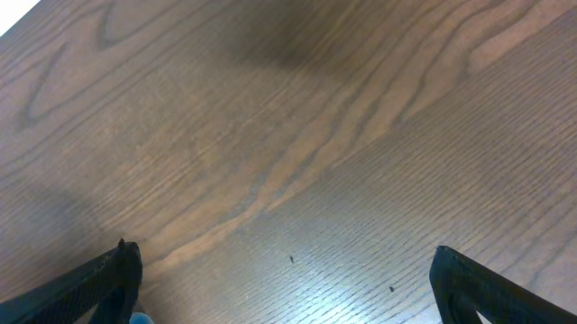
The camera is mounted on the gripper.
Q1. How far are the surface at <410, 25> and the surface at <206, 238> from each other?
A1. 27.9 cm.

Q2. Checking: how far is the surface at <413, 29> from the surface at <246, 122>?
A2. 17.4 cm.

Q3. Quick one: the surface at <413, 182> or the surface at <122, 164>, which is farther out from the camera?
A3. The surface at <122, 164>.

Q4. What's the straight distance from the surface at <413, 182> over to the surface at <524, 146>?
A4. 9.3 cm.

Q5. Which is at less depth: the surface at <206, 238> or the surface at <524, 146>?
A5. The surface at <524, 146>.

